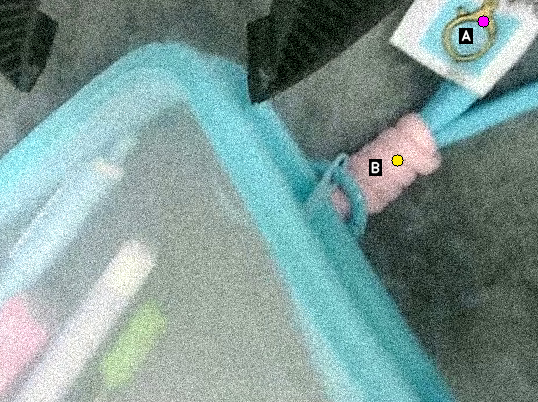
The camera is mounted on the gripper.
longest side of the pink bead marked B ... 2 cm
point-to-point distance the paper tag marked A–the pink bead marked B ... 4 cm
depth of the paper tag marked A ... 13 cm
